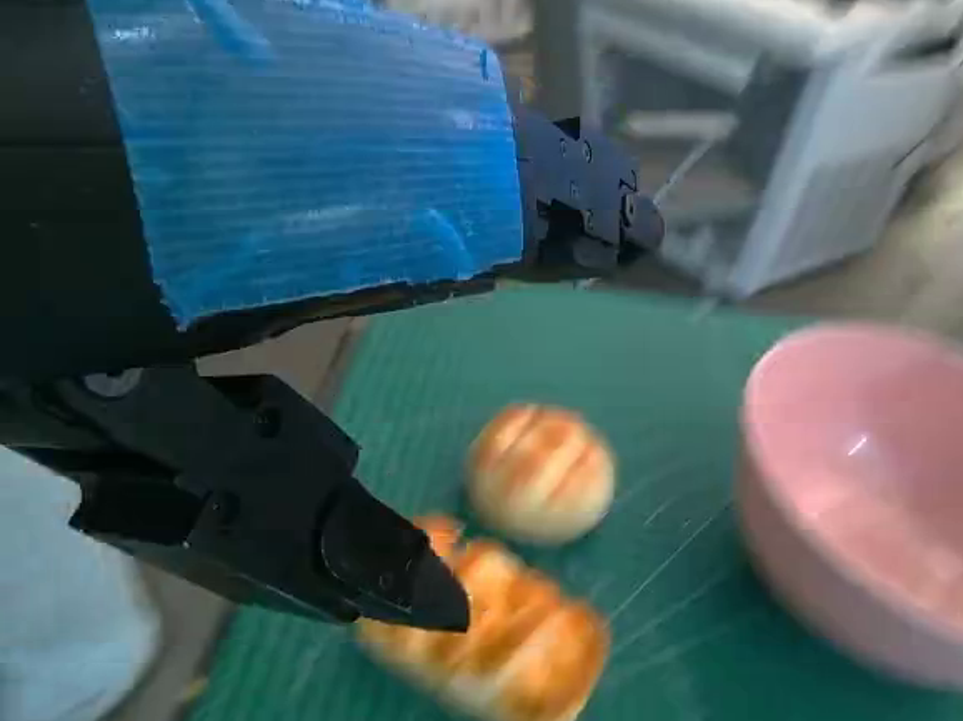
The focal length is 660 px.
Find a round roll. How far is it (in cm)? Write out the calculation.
Position in the image: (537, 472)
Endpoints: (465, 473), (615, 473)
Size in pixels = 615 − 465 = 150 px
Real size ≈ 7.8 cm
Depth = focal length × real size / size in pixels = 660 × 7.8 / 150 = 34.3 cm
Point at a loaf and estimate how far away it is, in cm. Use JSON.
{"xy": [502, 638], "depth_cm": 25.3}
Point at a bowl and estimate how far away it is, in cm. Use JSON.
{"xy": [908, 495], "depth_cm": 38.8}
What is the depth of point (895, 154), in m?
1.574
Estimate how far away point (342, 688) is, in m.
0.279
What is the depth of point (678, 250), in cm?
175.4
